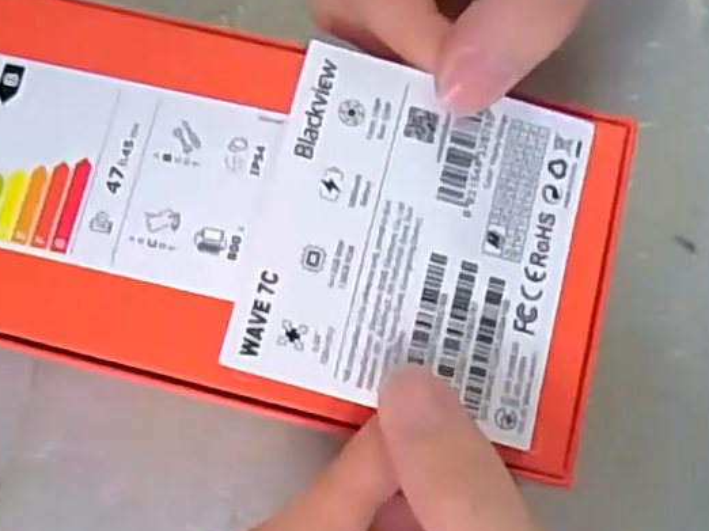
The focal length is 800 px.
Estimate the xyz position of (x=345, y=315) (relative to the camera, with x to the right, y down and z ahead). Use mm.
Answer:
(-2, 11, 175)

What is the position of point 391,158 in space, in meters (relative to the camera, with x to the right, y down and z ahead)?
(0.009, -0.025, 0.186)

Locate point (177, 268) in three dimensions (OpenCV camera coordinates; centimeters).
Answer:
(-4.2, 0.1, 18.9)

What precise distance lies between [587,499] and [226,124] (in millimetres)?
147

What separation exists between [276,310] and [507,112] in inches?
2.86

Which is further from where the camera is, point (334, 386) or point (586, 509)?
point (586, 509)

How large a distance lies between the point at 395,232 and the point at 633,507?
11.6 cm

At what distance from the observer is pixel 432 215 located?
185 millimetres

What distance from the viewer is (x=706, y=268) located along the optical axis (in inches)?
9.80

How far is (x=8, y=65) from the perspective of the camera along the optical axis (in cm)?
20.0

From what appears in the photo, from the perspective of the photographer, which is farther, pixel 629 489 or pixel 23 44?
pixel 629 489

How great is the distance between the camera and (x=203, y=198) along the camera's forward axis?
0.193 metres

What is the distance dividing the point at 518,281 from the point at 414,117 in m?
0.045

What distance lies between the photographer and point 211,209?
7.56 inches

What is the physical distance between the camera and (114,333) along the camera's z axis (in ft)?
0.612

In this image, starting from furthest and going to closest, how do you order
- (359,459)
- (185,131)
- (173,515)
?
(173,515) > (185,131) > (359,459)

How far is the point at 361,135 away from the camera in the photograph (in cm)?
18.6

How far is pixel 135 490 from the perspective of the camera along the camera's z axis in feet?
0.764

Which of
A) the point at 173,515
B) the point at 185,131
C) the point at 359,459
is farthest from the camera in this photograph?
the point at 173,515

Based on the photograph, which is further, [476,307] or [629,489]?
[629,489]

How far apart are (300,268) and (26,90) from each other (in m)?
0.087

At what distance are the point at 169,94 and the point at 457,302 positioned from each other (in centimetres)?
8.8

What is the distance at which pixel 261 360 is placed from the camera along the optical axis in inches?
6.61
